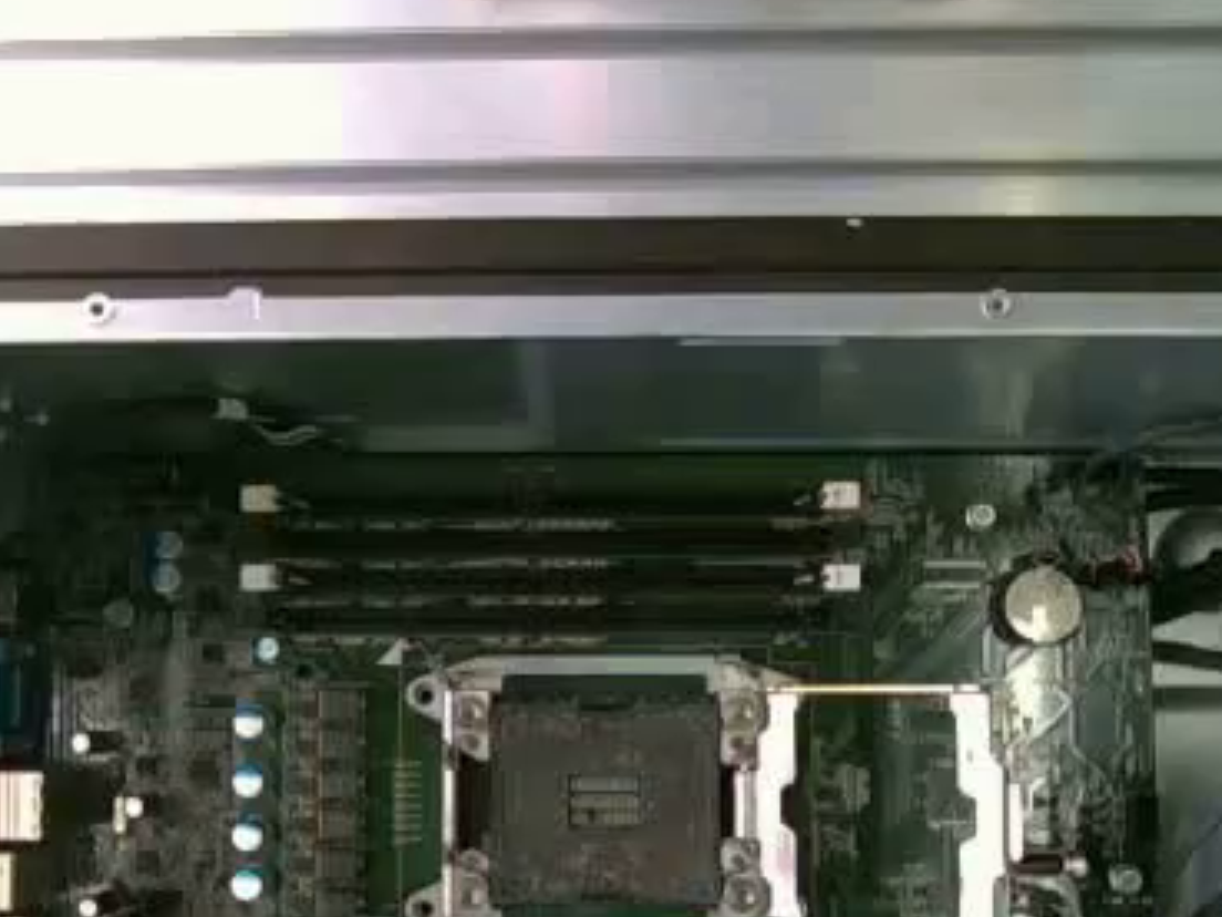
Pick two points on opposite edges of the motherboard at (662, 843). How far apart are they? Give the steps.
Actual size ≈ 28.7 cm
Endpoints: (11, 843), (1150, 843)
Apparent size = 1150 − 11 = 1139 px
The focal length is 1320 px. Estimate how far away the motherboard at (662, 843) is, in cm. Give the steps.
Distance = focal length × actual size ÷ apparent size = 1320 × 28.7 ÷ 1139 = 33.3 cm
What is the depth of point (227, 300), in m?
0.201
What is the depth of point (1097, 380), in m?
0.276
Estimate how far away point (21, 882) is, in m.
0.323
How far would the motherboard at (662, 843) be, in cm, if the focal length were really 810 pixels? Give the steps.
Distance = focal length × actual size ÷ apparent size = 810 × 28.7 ÷ 1139 = 20.4 cm
